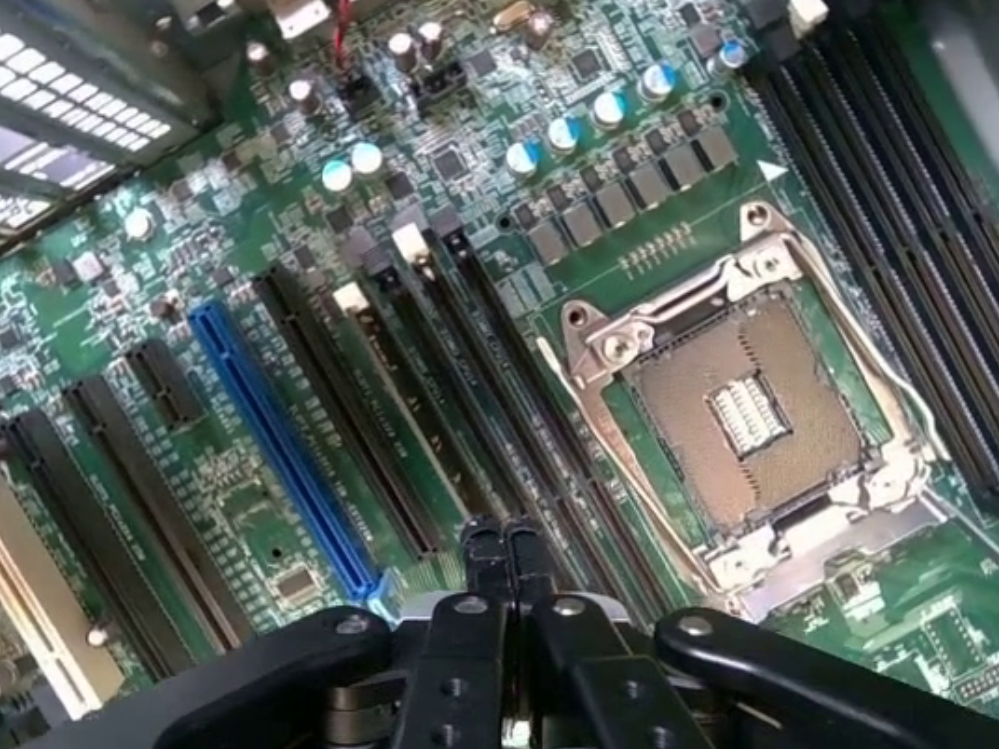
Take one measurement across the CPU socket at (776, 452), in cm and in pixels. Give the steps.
Actual span ≈ 8.4 cm
Endpoints: (676, 284), (838, 554)
Span in pixels = √((838 - 676)² + (554 - 284)²) = 315 px
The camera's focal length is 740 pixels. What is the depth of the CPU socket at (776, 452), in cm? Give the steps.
Depth = focal length · actual span / span in pixels = 740 · 8.4 / 315 = 19.7 cm
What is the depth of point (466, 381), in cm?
20.4
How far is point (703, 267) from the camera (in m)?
0.201
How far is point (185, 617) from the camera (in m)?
0.212
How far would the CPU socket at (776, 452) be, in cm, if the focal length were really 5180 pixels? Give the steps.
Depth = focal length · actual span / span in pixels = 5180 · 8.4 / 315 = 138.1 cm
